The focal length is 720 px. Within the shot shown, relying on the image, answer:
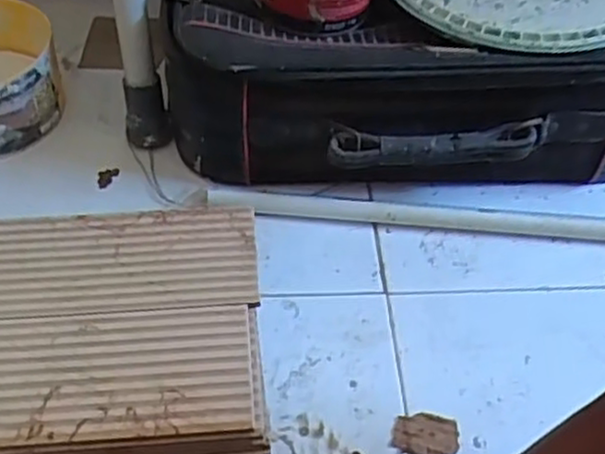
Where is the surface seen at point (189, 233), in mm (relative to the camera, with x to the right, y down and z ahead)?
(-95, 5, 605)

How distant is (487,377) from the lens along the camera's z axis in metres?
0.631

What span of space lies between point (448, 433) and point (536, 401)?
0.276 feet

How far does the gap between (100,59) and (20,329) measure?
0.425 metres

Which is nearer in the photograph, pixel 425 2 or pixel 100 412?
pixel 100 412

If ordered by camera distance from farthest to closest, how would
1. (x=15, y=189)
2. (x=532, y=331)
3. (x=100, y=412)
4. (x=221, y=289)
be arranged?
(x=15, y=189) → (x=532, y=331) → (x=221, y=289) → (x=100, y=412)

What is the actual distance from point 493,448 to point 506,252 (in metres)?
0.204

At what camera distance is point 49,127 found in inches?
31.11

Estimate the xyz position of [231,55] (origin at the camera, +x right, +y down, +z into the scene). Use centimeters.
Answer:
(-6.3, -15.1, 63.1)

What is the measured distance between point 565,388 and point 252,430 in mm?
284

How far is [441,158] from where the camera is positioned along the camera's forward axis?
0.689 meters

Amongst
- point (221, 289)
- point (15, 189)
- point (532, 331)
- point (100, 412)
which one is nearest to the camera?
point (100, 412)

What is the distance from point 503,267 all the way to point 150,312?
346 millimetres

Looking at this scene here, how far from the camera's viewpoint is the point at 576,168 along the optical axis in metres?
0.753

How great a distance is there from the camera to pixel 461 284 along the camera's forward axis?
0.694 meters

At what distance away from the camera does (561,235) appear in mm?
725

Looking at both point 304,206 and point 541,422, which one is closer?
point 541,422

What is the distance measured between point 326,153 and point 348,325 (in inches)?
6.60

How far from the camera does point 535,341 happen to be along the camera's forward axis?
65.9 centimetres

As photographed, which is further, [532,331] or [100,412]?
[532,331]

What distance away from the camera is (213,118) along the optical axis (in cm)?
68.4

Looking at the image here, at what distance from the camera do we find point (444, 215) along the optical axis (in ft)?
2.373

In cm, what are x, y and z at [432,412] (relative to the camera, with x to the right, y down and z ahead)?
(10.6, 15.2, 60.8)
